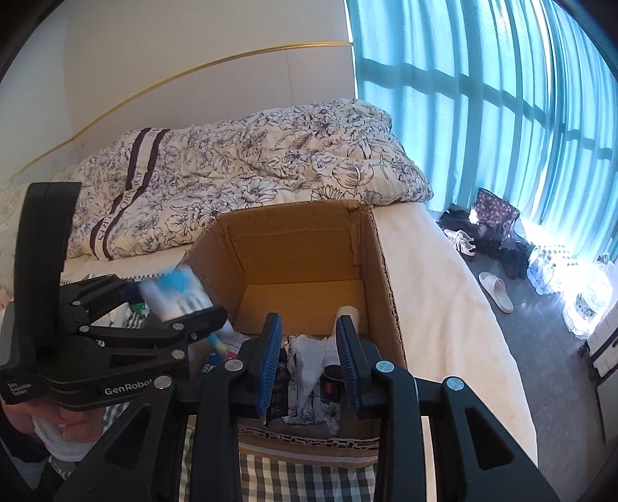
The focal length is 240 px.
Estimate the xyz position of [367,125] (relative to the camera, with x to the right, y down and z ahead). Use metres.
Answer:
(0.182, -0.413, 0.636)

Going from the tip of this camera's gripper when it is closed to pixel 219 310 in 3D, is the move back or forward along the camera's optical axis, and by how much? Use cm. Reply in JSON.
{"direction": "forward", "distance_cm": 3.3}

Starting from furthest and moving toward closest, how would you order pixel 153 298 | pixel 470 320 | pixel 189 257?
pixel 470 320 > pixel 189 257 > pixel 153 298

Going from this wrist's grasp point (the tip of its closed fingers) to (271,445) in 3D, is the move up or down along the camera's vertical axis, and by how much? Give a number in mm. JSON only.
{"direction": "down", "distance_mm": 80}

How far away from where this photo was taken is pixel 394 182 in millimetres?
502

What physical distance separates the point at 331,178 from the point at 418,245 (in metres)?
0.230

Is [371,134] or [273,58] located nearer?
[371,134]

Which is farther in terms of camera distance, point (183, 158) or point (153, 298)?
point (183, 158)

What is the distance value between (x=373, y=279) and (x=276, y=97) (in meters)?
1.146

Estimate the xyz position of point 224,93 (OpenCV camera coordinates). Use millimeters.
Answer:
(-438, -864, 967)

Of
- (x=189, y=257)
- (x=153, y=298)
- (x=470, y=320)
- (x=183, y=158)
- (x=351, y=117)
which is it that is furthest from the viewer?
(x=183, y=158)

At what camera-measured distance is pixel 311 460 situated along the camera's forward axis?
0.136 meters

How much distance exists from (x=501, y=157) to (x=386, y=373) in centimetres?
191.4

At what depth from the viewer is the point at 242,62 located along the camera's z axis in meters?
0.864

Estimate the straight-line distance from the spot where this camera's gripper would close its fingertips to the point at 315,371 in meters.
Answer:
0.128

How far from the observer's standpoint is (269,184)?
1.858ft

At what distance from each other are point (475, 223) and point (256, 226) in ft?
5.297

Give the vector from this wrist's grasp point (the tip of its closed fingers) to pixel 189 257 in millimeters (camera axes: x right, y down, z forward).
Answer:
(-149, -39, 142)

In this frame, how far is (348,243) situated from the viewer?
34.6 centimetres

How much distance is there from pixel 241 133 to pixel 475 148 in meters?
1.422

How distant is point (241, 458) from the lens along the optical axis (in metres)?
0.198

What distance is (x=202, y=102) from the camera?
983 millimetres

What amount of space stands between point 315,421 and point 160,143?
1144 mm

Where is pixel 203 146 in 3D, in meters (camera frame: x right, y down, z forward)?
(-0.399, -0.431, 0.773)

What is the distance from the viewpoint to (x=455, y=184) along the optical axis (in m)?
1.354

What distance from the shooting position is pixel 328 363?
0.236m

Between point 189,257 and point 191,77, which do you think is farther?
point 191,77
